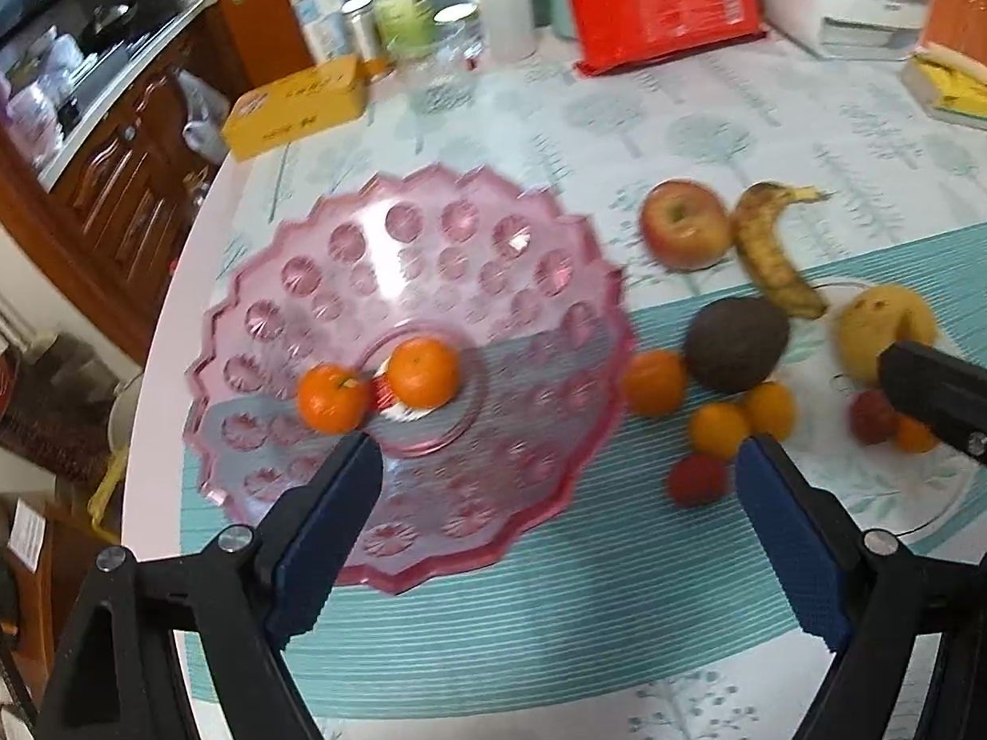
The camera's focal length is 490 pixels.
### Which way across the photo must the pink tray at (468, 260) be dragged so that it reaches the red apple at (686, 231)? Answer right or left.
Right.

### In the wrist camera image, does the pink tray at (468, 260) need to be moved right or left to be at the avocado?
Right.

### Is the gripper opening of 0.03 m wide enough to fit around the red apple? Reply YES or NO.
NO.

